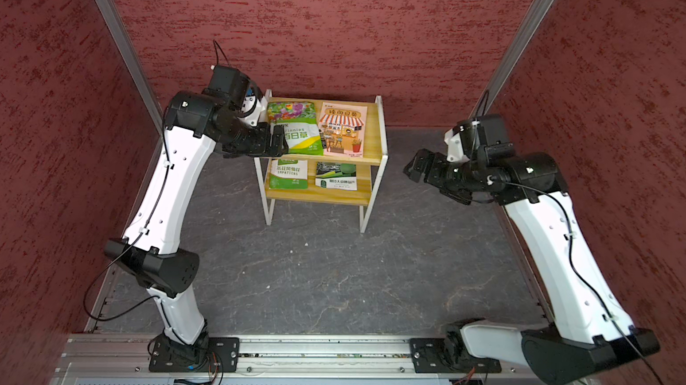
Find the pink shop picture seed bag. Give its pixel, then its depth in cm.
(344, 124), 77.5 cm
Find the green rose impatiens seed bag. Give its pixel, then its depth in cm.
(286, 173), 89.2 cm
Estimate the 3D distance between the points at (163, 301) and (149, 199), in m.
0.20
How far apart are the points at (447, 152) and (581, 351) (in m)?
0.35
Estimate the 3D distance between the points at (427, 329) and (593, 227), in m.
0.46
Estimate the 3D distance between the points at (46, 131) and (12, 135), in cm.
8.7
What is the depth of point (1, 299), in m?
0.60
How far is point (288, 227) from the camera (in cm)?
97.1
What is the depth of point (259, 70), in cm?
106.7
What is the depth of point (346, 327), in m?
0.80
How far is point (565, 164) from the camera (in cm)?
82.6
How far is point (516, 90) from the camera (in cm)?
101.8
